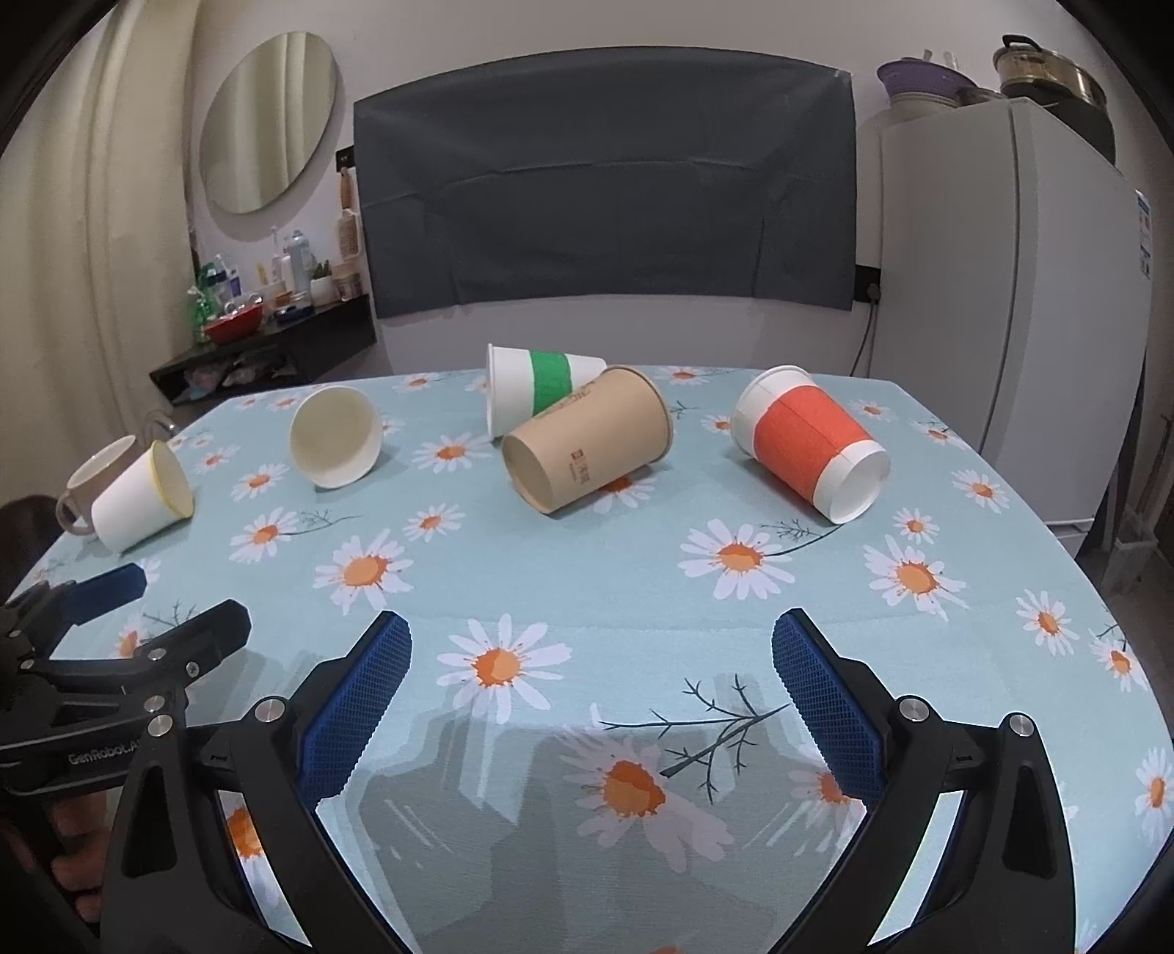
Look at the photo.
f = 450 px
Filling the blank in 'the red-banded white paper cup at (789, 425) is to the ___ of the brown cup at (609, 428)', which word makes it true, right or left?
Right

To start with the rightmost of the two items in the image, which should the arm pick up, the red-banded white paper cup at (789, 425) or the brown cup at (609, 428)?
The red-banded white paper cup

